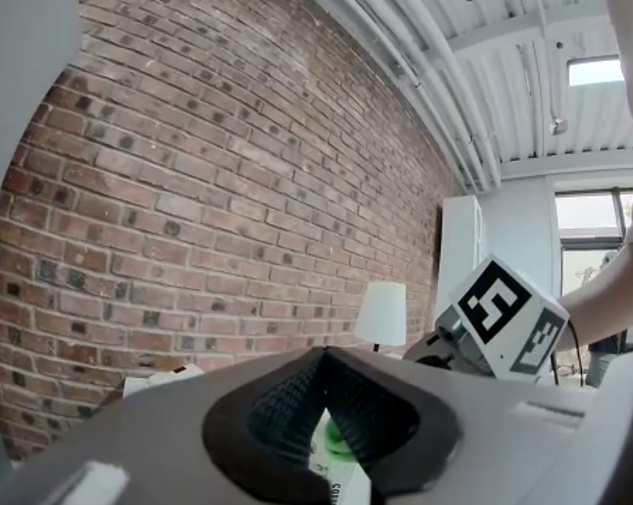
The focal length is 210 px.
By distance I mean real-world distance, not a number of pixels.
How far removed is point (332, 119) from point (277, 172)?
42.4 centimetres

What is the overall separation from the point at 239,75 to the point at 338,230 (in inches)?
27.40

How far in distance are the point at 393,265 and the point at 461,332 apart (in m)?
1.08

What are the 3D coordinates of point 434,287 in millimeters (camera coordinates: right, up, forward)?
(1002, -303, 1659)

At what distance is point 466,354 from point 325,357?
0.14m

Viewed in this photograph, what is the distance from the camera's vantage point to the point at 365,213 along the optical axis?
3.318ft

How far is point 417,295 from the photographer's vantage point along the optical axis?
56.13 inches

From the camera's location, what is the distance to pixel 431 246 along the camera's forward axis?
5.227ft

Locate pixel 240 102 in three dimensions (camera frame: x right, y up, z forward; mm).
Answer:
(-253, 488, 591)

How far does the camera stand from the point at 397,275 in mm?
1226

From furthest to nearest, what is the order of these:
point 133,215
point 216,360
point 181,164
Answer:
1. point 216,360
2. point 181,164
3. point 133,215

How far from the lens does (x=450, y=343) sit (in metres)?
0.18

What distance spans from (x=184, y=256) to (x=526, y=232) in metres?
3.25

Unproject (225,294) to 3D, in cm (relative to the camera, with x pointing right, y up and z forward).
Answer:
(-26.3, -12.1, 59.1)

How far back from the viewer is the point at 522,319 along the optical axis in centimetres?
10.7

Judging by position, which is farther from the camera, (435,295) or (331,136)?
(435,295)

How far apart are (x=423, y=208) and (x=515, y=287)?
1.56 metres

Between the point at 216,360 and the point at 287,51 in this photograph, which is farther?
the point at 287,51

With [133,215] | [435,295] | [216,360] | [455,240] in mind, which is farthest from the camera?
[435,295]

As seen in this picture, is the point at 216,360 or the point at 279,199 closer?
the point at 216,360

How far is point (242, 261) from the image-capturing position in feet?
2.04

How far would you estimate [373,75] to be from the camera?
1.10 metres

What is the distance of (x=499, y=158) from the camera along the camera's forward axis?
2.18 m
